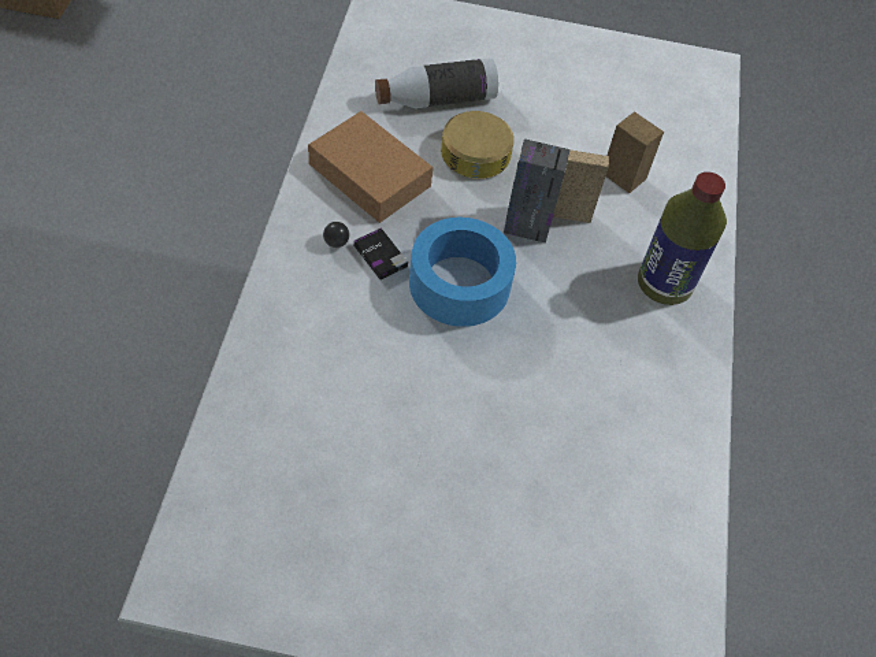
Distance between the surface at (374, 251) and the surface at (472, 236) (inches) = 4.3
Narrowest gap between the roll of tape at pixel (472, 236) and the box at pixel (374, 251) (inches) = 0.2
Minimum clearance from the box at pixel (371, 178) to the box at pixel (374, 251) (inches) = 0.5
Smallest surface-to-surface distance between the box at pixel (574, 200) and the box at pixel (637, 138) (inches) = 2.2
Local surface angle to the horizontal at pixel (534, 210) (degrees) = 90
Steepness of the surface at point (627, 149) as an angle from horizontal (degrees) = 90
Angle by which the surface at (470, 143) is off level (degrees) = 0
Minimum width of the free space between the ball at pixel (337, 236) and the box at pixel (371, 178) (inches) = 1.6
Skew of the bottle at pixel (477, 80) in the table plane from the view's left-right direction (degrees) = 14
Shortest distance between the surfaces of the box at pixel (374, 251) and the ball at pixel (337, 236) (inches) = 0.2
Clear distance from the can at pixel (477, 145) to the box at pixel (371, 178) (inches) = 1.4
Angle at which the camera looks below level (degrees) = 56
